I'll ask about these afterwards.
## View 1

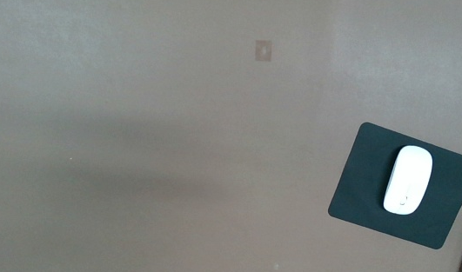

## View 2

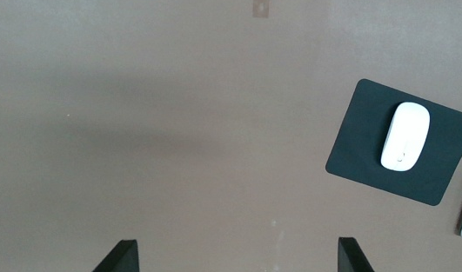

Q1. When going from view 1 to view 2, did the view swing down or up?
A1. Down

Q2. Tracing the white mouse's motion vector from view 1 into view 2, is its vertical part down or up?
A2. Up

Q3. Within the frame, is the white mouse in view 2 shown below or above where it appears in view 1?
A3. Above

